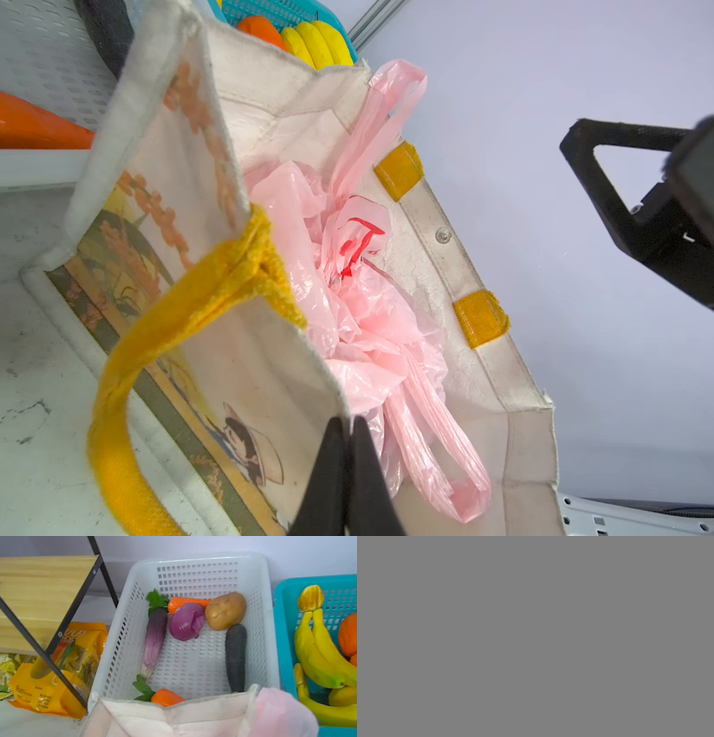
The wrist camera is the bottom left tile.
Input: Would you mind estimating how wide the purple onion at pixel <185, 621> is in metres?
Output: ~0.062 m
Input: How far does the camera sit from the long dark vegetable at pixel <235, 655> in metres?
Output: ~0.458 m
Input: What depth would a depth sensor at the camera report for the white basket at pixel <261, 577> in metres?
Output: ~0.459 m
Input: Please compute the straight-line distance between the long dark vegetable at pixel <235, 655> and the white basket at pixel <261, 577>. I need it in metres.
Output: ~0.134 m
